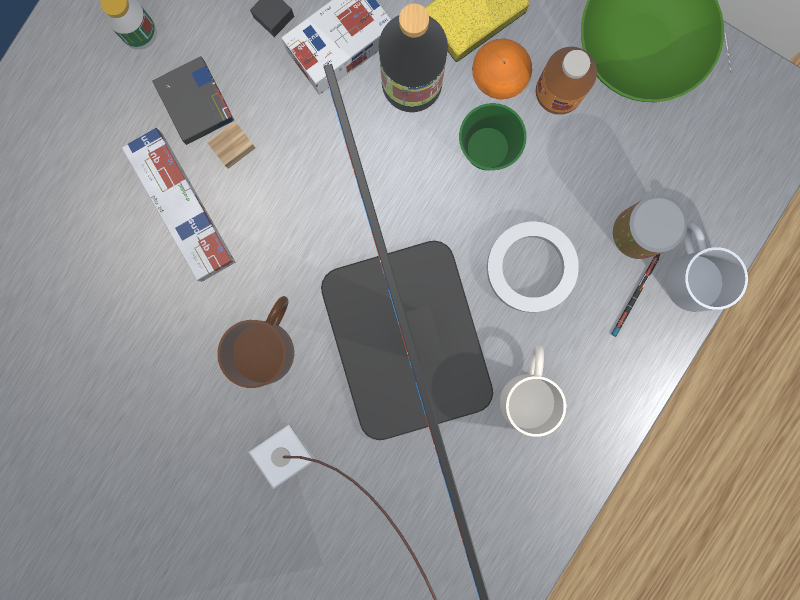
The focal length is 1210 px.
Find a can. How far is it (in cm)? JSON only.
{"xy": [650, 227], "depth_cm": 138.9}
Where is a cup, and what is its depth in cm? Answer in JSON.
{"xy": [492, 136], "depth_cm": 151.1}
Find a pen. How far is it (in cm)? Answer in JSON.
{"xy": [635, 295], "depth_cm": 150.1}
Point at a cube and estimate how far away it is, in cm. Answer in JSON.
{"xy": [272, 15], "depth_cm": 148.5}
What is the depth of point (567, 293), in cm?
148.5
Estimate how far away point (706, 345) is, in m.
2.421
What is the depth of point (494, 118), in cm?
147.5
